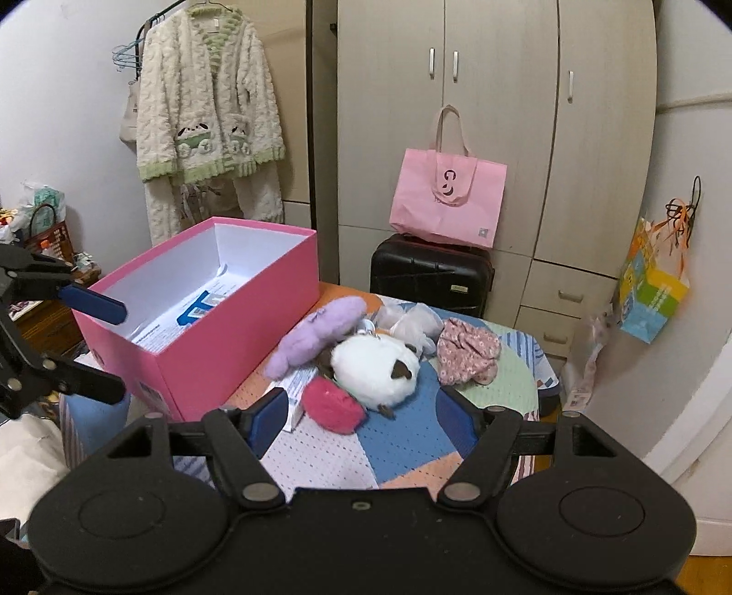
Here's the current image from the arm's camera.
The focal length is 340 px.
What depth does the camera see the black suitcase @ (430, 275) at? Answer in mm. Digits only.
940

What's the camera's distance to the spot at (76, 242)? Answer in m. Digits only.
1.096

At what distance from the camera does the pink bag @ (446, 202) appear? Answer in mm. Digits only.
909

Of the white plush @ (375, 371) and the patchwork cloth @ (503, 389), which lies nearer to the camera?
white plush

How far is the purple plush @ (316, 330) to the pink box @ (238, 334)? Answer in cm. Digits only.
8.5

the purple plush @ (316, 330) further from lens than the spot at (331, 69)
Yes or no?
No

